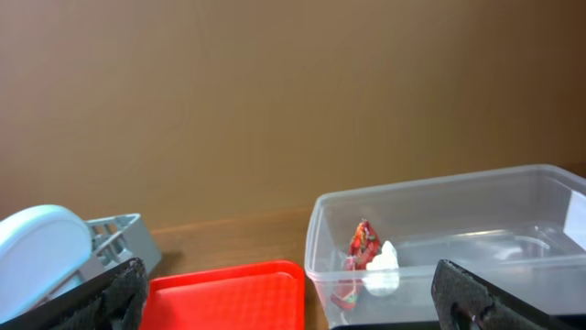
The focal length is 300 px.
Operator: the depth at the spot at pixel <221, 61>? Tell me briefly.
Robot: Approximately 58.0 cm.
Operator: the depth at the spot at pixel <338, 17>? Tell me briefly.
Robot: Maybe 52.9 cm.
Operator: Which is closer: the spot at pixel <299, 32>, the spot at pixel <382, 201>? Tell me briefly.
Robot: The spot at pixel <382, 201>, I think.
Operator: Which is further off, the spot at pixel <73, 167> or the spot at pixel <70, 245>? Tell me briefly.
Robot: Looks like the spot at pixel <73, 167>.
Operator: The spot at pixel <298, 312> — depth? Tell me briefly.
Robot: 38.3 cm from the camera.
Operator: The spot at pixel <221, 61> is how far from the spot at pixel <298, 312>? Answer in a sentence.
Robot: It comes to 46.2 cm.
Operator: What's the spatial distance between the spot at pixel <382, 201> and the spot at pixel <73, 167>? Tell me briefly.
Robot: Roughly 71.1 cm.
